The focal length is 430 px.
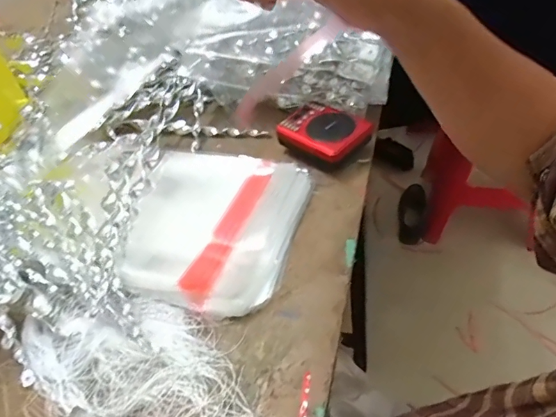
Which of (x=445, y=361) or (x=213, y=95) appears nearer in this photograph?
(x=213, y=95)

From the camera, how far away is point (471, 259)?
1.316 m

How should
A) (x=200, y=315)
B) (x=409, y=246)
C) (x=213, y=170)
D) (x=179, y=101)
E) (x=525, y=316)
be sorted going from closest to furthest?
(x=200, y=315) → (x=213, y=170) → (x=179, y=101) → (x=525, y=316) → (x=409, y=246)

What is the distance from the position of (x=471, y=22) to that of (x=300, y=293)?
311mm

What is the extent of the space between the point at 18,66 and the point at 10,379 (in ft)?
2.268

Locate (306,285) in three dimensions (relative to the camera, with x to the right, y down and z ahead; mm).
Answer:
(33, 87, 481)

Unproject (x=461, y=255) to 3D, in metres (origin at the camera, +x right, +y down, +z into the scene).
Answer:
(0.591, 0.150, 1.339)

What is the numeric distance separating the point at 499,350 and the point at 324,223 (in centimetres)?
89.6

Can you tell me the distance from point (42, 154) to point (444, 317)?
1.121 meters

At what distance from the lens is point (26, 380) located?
45.4 cm

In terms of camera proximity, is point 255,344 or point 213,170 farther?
point 213,170

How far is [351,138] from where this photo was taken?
60.0cm

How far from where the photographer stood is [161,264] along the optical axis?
546mm

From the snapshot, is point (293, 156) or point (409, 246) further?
point (409, 246)

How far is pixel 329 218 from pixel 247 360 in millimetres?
209

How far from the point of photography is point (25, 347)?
483mm

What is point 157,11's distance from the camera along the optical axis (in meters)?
1.026

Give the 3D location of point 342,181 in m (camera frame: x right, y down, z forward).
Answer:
(0.093, -0.038, 0.603)

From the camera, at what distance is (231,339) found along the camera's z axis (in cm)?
45.4

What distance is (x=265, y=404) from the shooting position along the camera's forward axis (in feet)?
1.310

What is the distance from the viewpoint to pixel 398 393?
3.622 ft

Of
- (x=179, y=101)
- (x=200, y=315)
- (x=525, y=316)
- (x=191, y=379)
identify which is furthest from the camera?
(x=525, y=316)

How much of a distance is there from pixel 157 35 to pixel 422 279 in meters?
1.026
